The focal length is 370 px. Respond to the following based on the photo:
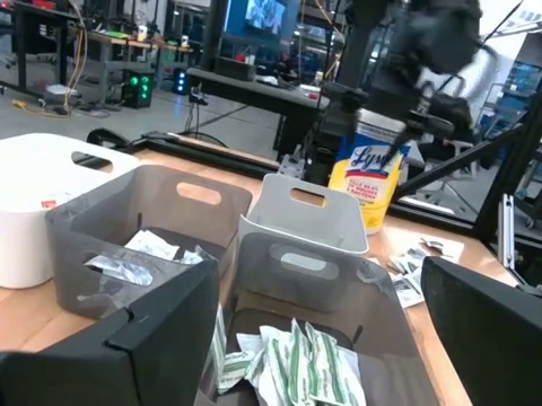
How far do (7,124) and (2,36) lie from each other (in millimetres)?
2194

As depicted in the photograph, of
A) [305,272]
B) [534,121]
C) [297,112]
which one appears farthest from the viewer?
[297,112]

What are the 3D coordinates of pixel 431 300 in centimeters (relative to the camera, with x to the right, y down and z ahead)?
(4.4, 2.7, 9.7)

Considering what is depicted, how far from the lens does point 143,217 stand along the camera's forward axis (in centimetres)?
49.2

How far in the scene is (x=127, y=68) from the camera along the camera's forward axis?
12.963ft

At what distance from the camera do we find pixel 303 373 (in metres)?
0.29

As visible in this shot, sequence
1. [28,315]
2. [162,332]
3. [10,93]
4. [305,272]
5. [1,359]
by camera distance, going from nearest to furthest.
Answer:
[1,359], [162,332], [28,315], [305,272], [10,93]

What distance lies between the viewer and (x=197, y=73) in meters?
1.32

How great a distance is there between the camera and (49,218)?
0.30 metres

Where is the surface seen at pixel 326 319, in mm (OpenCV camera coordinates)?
(59, 123, 380)

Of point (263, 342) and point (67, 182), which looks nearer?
point (263, 342)

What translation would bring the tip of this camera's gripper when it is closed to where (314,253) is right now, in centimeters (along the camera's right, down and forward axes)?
(2.9, 2.9, 24.8)

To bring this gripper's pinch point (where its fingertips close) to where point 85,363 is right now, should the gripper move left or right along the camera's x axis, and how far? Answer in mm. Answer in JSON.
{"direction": "left", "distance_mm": 39}

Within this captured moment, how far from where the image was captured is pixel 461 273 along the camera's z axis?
8.8 centimetres

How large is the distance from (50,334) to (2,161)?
0.24m

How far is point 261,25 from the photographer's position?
1321mm

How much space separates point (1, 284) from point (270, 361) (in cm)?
24.4

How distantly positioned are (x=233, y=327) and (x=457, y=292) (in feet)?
0.96

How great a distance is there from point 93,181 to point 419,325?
0.44 meters

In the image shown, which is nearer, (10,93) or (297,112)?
(297,112)

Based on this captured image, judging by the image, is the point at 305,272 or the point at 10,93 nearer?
the point at 305,272

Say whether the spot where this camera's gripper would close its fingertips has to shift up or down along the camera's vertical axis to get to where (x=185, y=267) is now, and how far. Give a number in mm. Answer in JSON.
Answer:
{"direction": "down", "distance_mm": 32}

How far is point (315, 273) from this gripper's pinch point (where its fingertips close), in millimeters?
266

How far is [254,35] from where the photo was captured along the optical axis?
4.362 ft

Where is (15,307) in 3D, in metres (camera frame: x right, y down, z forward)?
(-0.213, 0.087, 0.309)

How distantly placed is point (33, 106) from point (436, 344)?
4.02m

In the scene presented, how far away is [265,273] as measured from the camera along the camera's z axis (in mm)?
379
